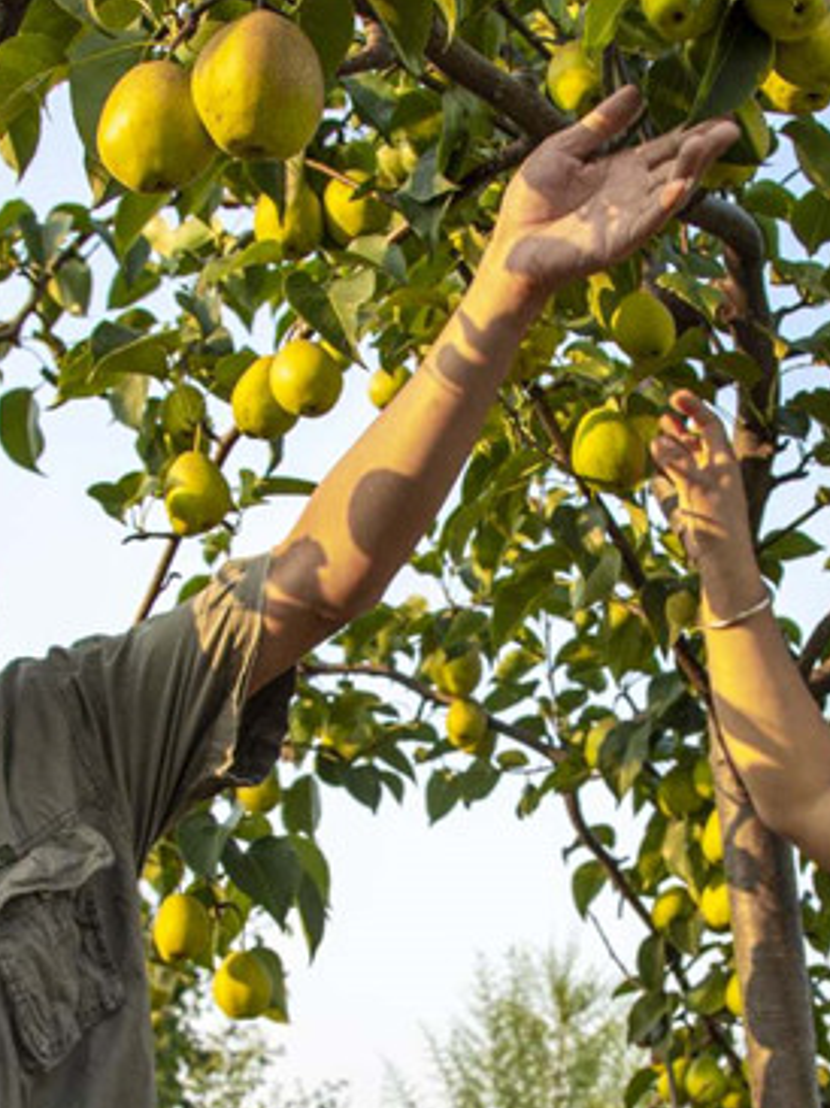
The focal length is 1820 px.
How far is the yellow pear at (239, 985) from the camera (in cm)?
242.8
